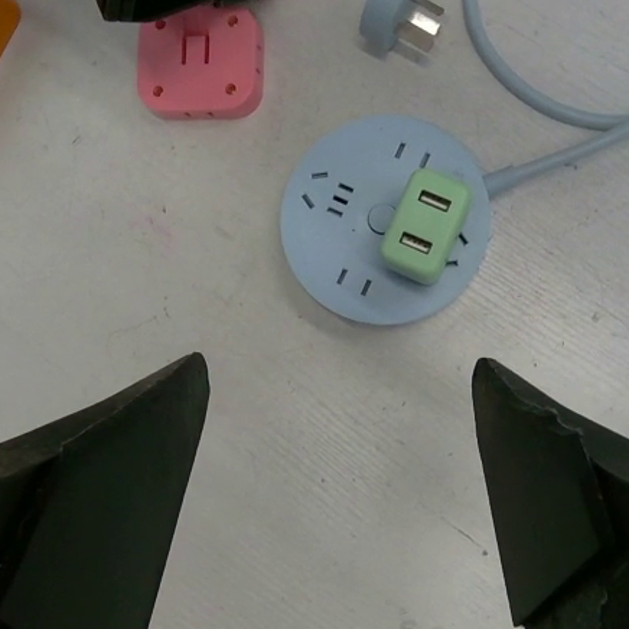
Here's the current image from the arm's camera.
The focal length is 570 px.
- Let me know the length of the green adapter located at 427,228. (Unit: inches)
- Around 1.7 inches.
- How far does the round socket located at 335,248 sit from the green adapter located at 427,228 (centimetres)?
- Around 6.3 centimetres.
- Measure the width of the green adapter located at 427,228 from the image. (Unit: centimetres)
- Around 2.5 centimetres.
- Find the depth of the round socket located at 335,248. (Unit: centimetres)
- Around 27.1 centimetres.
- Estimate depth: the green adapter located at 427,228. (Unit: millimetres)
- Around 221 millimetres.
